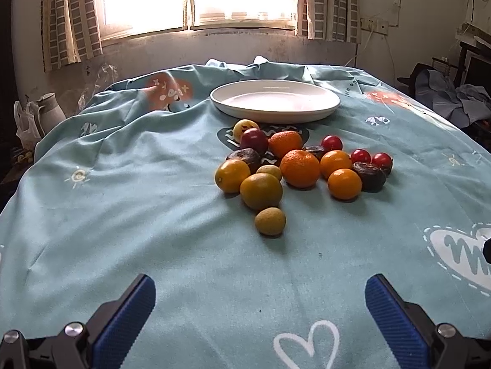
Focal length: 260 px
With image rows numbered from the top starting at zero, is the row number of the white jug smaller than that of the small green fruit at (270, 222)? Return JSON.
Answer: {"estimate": "yes"}
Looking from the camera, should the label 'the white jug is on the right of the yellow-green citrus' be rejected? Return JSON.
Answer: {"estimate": "yes"}
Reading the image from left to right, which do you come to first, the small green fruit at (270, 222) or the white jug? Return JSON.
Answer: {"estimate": "the white jug"}
